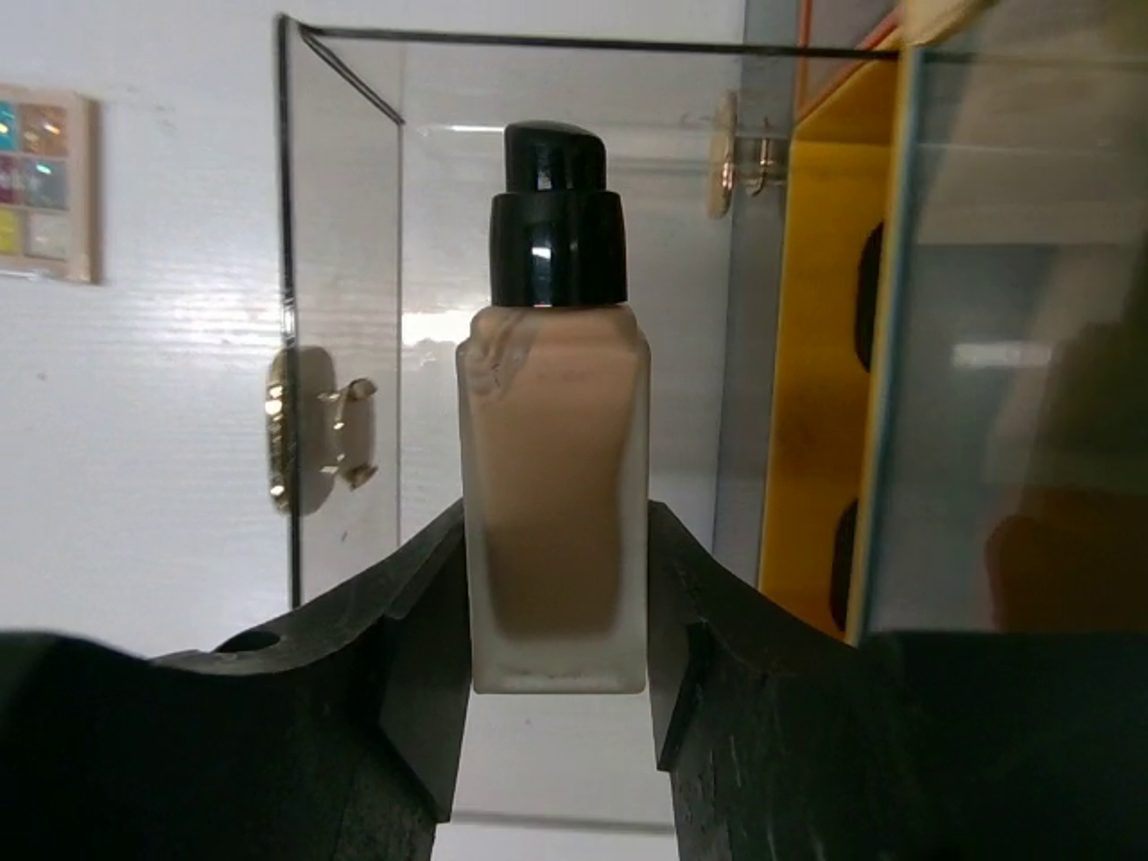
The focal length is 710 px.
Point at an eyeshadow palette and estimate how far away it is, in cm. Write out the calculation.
Position in the image: (45, 126)
Edge pixels: (47, 92), (47, 277)
Size in pixels = 277 - 92 = 185 px
Physical size ≈ 6.8 cm
Distance from the camera = focal length * physical size / size in pixels = 710 * 6.8 / 185 = 26.1 cm
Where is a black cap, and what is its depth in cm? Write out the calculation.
Position in the image: (556, 223)
Edge pixels: (558, 124), (558, 305)
Size in pixels = 305 - 124 = 181 px
Physical size ≈ 2.9 cm
Distance from the camera = focal length * physical size / size in pixels = 710 * 2.9 / 181 = 11.4 cm
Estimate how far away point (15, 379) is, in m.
0.281
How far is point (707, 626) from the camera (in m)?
0.081
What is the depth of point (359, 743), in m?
0.068
